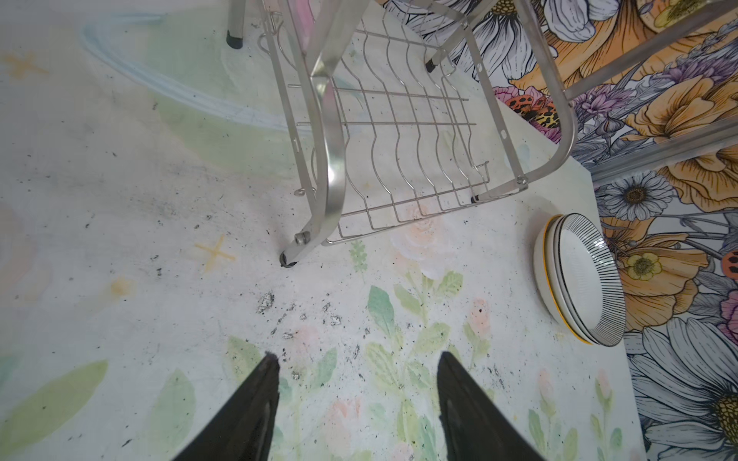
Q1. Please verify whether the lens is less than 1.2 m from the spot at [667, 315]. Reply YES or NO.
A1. YES

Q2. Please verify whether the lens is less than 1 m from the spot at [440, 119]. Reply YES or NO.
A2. YES

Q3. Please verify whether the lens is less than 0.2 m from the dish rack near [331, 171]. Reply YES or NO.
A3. YES

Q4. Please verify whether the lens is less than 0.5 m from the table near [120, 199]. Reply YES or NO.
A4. YES

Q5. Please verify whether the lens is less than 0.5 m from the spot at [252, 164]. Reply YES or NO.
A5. YES

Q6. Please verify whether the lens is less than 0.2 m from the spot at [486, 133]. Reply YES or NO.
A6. NO

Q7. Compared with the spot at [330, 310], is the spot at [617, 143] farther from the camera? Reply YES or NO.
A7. YES

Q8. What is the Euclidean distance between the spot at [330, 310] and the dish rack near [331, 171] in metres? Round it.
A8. Around 0.17 m, point to point.

